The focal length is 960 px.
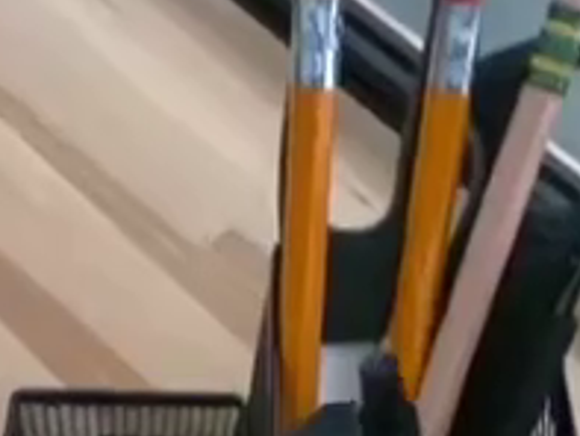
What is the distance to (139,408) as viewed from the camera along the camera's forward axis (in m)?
0.24

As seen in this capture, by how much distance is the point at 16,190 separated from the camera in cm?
29.2

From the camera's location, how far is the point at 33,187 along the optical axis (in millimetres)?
294

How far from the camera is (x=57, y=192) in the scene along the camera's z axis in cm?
29.4

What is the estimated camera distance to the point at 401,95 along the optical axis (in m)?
0.32

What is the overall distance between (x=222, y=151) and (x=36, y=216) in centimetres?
6.0

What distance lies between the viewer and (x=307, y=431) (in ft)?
0.31

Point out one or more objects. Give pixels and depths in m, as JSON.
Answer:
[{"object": "organizer", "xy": [110, 419], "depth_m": 0.239}]

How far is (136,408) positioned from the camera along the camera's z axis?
237 millimetres

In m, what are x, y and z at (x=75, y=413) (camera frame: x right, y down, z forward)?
(-0.051, 0.048, 0.239)

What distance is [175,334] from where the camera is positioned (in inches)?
10.70

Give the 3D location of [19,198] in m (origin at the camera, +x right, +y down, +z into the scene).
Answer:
(-0.077, -0.005, 0.291)
